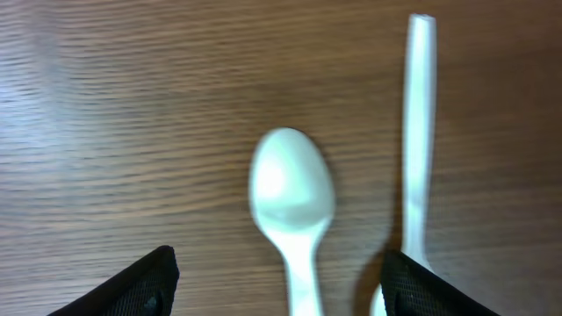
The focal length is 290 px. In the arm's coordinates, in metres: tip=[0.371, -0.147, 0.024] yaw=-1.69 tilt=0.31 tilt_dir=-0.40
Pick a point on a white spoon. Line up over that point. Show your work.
White spoon: at (291, 189)
Spot straight below the gripper: (272, 226)
Offset right in the image ~ 0.008 m
Offset up in the image ~ 0.017 m
Image right, in the arm's axes = (cos(yaw), sin(yaw)) = (cos(-1.69), sin(-1.69)) = (-0.119, -0.993)
Image up, in the arm's axes = (-sin(yaw), cos(yaw)) = (0.993, -0.119)
Move = offset right * image right + offset up * image up = 0.008 * (-0.119, -0.993) + 0.017 * (0.993, -0.119) = (0.016, -0.010) m
Goal = tip + move = (0.371, -0.147) + (0.016, -0.010) = (0.387, -0.157) m
Distance to move = sqrt(0.016**2 + (-0.010)**2) = 0.019 m
Lined up to begin with (within 0.02 m)? 0.019 < 0.02, so yes
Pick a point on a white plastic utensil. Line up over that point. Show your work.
White plastic utensil: at (420, 51)
Spot straight below the gripper: (272, 226)
Offset right in the image ~ 0.063 m
Offset up in the image ~ 0.076 m
Image right, in the arm's axes = (cos(yaw), sin(yaw)) = (cos(-1.69), sin(-1.69)) = (-0.119, -0.993)
Image up, in the arm's axes = (-sin(yaw), cos(yaw)) = (0.993, -0.119)
Move = offset right * image right + offset up * image up = 0.063 * (-0.119, -0.993) + 0.076 * (0.993, -0.119) = (0.068, -0.072) m
Goal = tip + move = (0.371, -0.147) + (0.068, -0.072) = (0.439, -0.219) m
Distance to move = sqrt(0.068**2 + (-0.072)**2) = 0.099 m
Lined up to begin with (within 0.02 m)? 0.099 >= 0.02, so no
